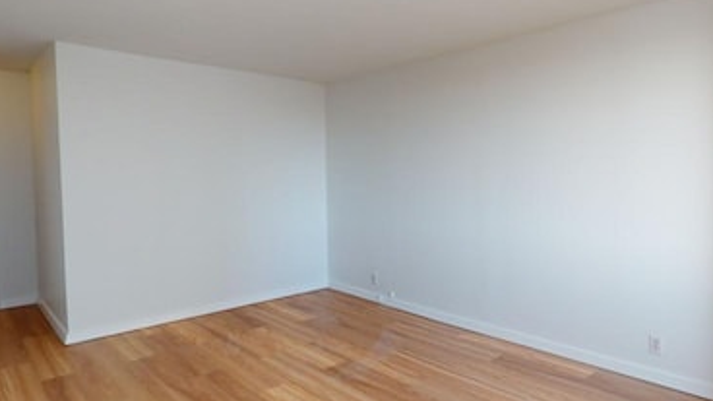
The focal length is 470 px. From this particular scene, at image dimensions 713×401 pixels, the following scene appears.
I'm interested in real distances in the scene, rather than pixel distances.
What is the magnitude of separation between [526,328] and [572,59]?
6.62 ft

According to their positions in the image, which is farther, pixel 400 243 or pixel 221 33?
pixel 400 243

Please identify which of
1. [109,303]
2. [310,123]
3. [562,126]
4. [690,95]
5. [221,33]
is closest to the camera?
[690,95]

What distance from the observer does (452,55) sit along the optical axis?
3925mm

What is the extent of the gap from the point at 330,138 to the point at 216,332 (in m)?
2.35

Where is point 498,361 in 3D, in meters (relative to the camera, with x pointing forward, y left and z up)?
(3.19, -1.03, -1.14)

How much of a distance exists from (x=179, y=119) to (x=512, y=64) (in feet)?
9.91

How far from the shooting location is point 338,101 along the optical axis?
537 centimetres

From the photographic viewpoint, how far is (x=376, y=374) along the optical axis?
3.16m

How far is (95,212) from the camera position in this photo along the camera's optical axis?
4367mm

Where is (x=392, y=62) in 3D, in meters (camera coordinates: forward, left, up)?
(4.38, -0.38, 1.28)

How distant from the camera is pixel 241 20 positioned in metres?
3.35

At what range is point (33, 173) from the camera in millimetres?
5555

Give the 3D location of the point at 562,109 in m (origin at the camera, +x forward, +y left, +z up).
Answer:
(3.05, -1.46, 0.64)

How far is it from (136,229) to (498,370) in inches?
129

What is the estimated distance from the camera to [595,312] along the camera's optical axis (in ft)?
9.59

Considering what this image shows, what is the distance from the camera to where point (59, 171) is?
14.0ft

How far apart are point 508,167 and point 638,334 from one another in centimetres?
150

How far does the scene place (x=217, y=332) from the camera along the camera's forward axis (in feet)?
14.1

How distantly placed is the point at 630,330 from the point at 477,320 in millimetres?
1331

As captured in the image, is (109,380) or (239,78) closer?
(109,380)

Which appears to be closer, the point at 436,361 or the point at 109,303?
the point at 436,361

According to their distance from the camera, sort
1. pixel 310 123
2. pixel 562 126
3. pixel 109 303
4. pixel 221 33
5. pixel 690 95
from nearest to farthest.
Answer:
1. pixel 690 95
2. pixel 562 126
3. pixel 221 33
4. pixel 109 303
5. pixel 310 123
